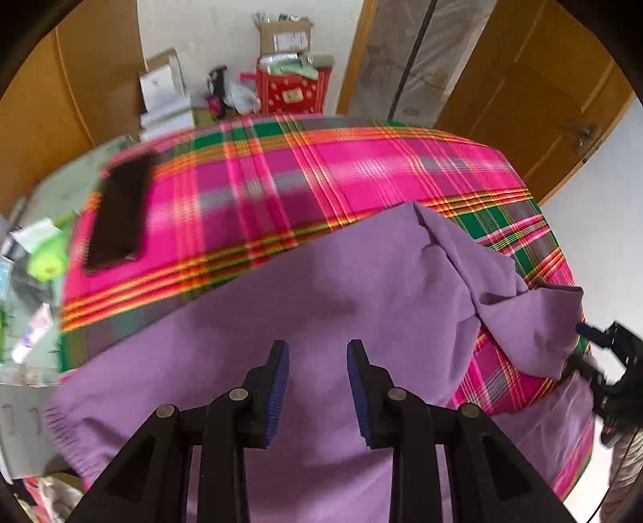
Estimate how far from the lens the surface at (204, 186) is. Answer in centimetres.
Roughly 21.6 cm

is the surface at (347, 122) more distant from the lens than the surface at (334, 188)
Yep

The surface at (126, 392) or the surface at (484, 325), which one's closer?
The surface at (126, 392)

Find the distance between the surface at (347, 122) and the surface at (334, 188). Answer in centimetres.
Roughly 14.6 cm

Measure how far the surface at (126, 392) and the surface at (363, 281) are from each other. Answer in centimetres.
Roughly 20.6 cm

How far is the surface at (374, 304) from where the picture was taken? Answer in centimetres.
Roughly 18.7 cm

does the surface at (363, 281) exceed 10 cm in distance from the camera
Yep

